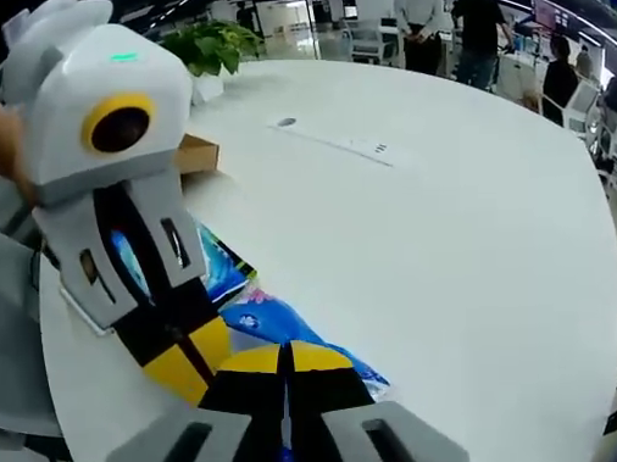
From the camera's point of view, is pixel (457, 190) more than 0.1 m away?
A. Yes B. No

A

Give me the range from the camera to pixel (443, 184).
A. 0.657 m B. 0.308 m

B

Which of pixel (237, 312) and pixel (204, 294) is the camera farther from?
A. pixel (237, 312) B. pixel (204, 294)

A

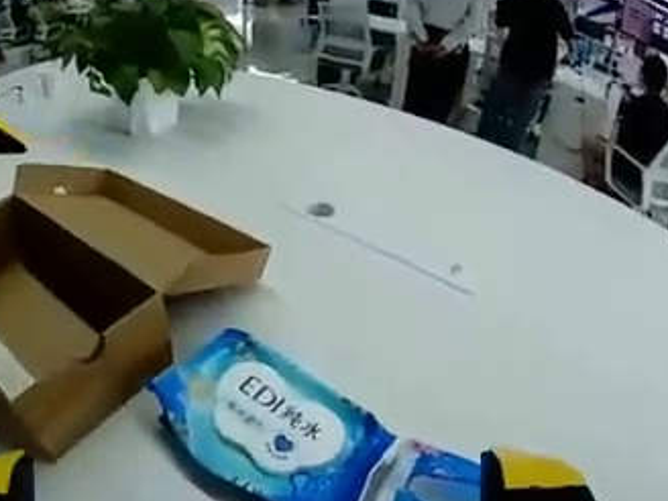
From the camera's point of view, is pixel (337, 37) more than 4 m away?
A. Yes B. No

B

Give me the range from the camera to pixel (31, 361).
A. 0.129 m B. 0.333 m C. 0.207 m

B

Which of pixel (35, 410) and pixel (546, 88) is the camera farther from?
A. pixel (546, 88) B. pixel (35, 410)

A

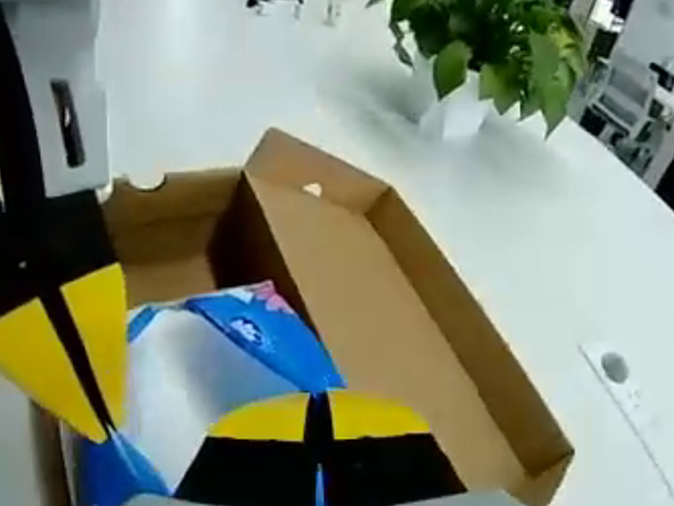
From the camera's point of view, is pixel (357, 411) more than 0.2 m away?
A. Yes B. No

B

Give me the range from the camera to pixel (298, 19).
A. 1.455 m B. 0.976 m

B

Which of pixel (79, 254) and pixel (209, 399) is the camera farther from?
A. pixel (209, 399) B. pixel (79, 254)

A

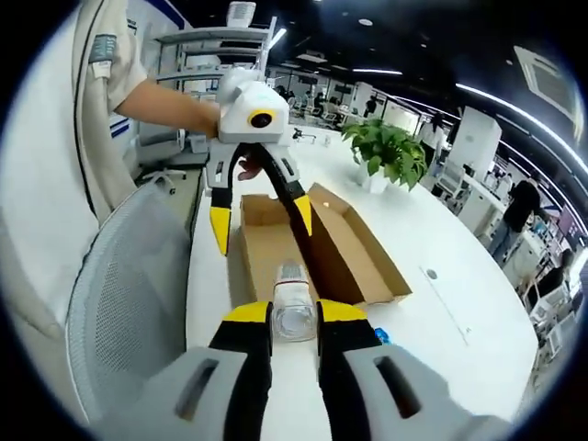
From the camera's point of view, is pixel (221, 337) more than 0.09 m away?
A. Yes B. No

B

Give me the range from the camera to pixel (315, 265).
A. 0.777 m B. 1.541 m C. 0.198 m D. 0.392 m

D

Which of pixel (248, 114) and pixel (405, 97) is the camera farther from?
A. pixel (405, 97) B. pixel (248, 114)

A

